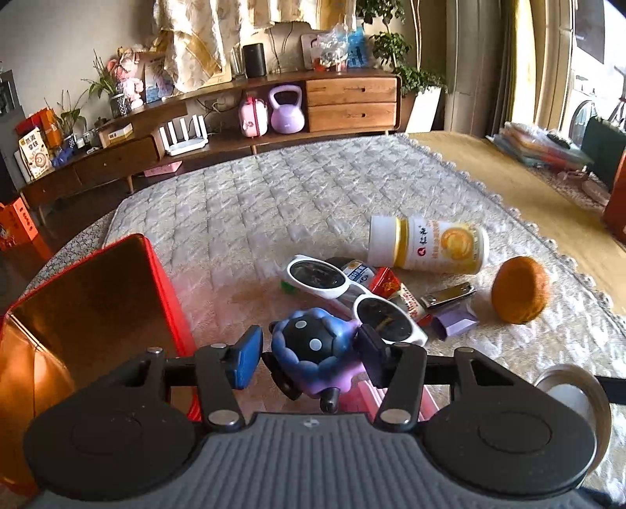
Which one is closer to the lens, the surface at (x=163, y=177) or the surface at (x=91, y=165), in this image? The surface at (x=91, y=165).
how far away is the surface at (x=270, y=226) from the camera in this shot Approximately 1.1 feet.
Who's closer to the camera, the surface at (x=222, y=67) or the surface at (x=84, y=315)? The surface at (x=84, y=315).
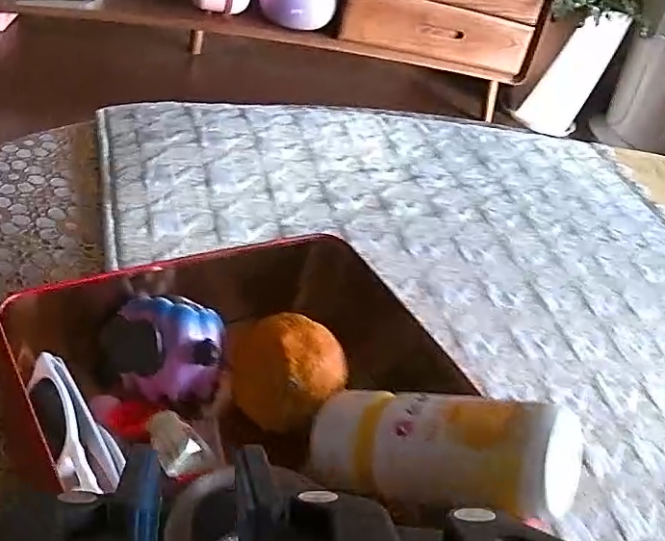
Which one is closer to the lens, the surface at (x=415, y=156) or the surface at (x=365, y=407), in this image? The surface at (x=365, y=407).
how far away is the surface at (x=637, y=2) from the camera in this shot Approximately 5.9 feet.
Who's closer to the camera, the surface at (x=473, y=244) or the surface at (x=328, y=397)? The surface at (x=328, y=397).
